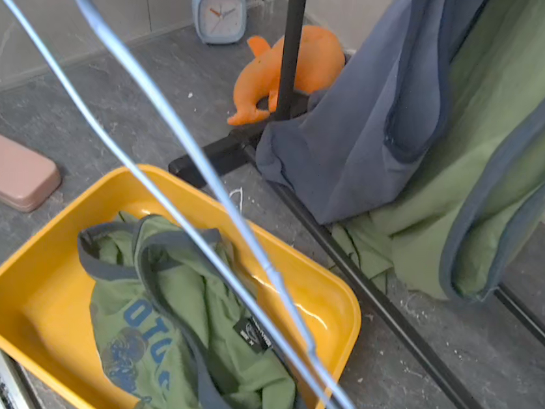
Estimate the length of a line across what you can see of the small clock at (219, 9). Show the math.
Actual span ≈ 9.0 cm
Opposite edges: (193, 9), (245, 9)
Span in pixels = 245 - 193 = 52 px
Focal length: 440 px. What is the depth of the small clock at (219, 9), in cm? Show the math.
Distance from the camera = focal length · actual span / span in pixels = 440 · 9.0 / 52 = 76.2 cm
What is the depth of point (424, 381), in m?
0.542
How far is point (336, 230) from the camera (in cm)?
61.3
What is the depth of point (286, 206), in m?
0.637
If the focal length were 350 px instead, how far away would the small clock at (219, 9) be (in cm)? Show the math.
Distance from the camera = focal length · actual span / span in pixels = 350 · 9.0 / 52 = 60.6 cm
